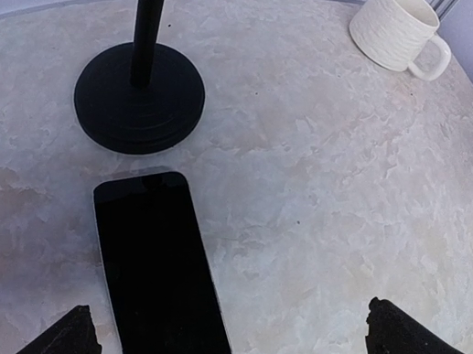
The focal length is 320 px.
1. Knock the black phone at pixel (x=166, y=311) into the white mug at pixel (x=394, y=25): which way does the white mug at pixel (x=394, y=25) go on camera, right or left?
Right.
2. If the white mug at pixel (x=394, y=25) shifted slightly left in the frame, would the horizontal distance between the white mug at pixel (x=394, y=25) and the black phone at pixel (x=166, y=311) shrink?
Yes.
